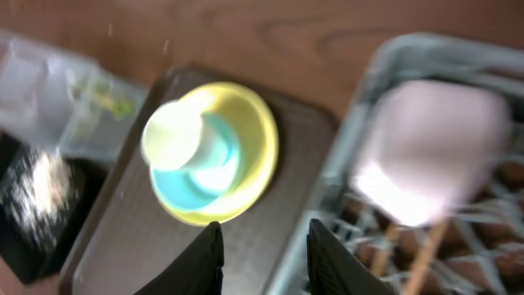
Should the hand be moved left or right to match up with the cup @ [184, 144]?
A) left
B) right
A)
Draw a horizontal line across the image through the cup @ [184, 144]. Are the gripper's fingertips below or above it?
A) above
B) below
B)
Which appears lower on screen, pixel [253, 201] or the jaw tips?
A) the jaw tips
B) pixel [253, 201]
A)
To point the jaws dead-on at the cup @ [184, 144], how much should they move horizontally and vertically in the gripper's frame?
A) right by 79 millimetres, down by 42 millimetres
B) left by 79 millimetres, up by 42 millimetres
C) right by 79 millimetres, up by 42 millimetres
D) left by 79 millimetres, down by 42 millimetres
D)
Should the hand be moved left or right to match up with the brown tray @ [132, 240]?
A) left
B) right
A)
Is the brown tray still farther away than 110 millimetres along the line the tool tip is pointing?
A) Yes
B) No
A)
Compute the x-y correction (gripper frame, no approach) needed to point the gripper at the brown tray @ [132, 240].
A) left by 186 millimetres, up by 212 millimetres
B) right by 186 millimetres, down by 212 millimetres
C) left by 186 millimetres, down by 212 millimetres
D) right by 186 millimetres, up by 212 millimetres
C)
